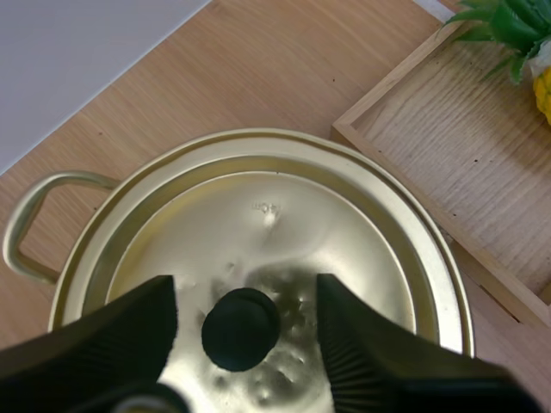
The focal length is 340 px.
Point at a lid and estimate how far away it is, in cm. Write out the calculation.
Location: (263, 210)
Opposite edges: (64, 271), (456, 271)
Apparent size = 456 − 64 = 392 px
True size ≈ 16.4 cm
Depth = focal length × true size ÷ apparent size = 340 × 16.4 ÷ 392 = 14.2 cm
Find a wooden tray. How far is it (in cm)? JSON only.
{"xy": [463, 138], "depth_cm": 21.1}
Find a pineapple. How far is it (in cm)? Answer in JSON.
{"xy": [517, 25], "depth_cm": 17.7}
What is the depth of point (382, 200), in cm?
14.2
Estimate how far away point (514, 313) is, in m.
0.19
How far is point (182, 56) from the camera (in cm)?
25.0
